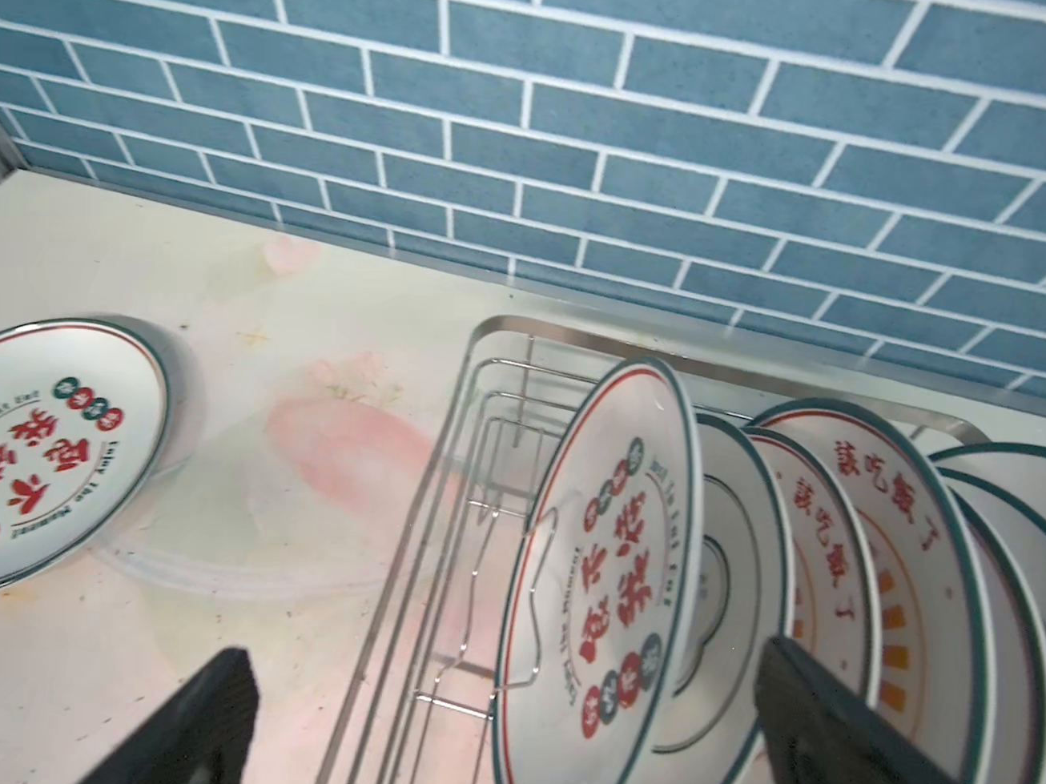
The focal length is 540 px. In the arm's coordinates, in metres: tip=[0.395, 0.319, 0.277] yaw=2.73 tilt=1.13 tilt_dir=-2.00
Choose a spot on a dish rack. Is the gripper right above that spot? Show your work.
Dish rack: at (407, 756)
Spot straight below the gripper: (480, 770)
Offset right in the picture: about -0.042 m
Offset up in the picture: about 0.007 m
Picture right, in the arm's axes = (cos(yaw), sin(yaw)) = (cos(2.73), sin(2.73)) = (-0.916, 0.400)
Picture up, in the arm's axes = (-sin(yaw), cos(yaw)) = (-0.400, -0.916)
Move = offset right * picture right + offset up * picture up = -0.042 * (-0.916, 0.400) + 0.007 * (-0.400, -0.916) = (0.036, -0.023) m
New position = tip + move = (0.395, 0.319) + (0.036, -0.023) = (0.431, 0.296) m
Length of the move = sqrt(0.036^2 + (-0.023)^2) = 0.043 m
Lined up (within 0.02 m)? 0.043 >= 0.02, so no
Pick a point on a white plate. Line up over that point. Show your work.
White plate: at (935, 623)
Spot straight below the gripper: (480, 770)
Offset right in the picture: about 0.156 m
Offset up in the picture: about 0.029 m
Picture right, in the arm's axes = (cos(yaw), sin(yaw)) = (cos(2.73), sin(2.73)) = (-0.916, 0.400)
Picture up, in the arm's axes = (-sin(yaw), cos(yaw)) = (-0.400, -0.916)
Move = offset right * picture right + offset up * picture up = 0.156 * (-0.916, 0.400) + 0.029 * (-0.400, -0.916) = (-0.154, 0.036) m
New position = tip + move = (0.395, 0.319) + (-0.154, 0.036) = (0.241, 0.355) m
Length of the move = sqrt((-0.154)^2 + 0.036^2) = 0.158 m
Already lined up (within 0.02 m)? 0.158 >= 0.02, so no
